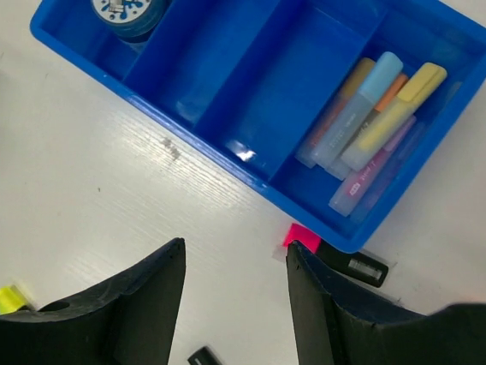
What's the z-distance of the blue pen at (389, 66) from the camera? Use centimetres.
Around 29.9 cm.
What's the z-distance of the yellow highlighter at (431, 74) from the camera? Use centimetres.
Around 29.2 cm.
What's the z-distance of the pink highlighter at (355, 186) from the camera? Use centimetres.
Around 32.2 cm.
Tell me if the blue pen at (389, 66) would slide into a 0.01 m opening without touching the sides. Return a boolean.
False
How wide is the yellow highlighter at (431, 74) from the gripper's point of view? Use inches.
It's about 0.8 in across.
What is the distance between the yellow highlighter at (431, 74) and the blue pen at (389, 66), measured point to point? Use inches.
Approximately 1.4 in.
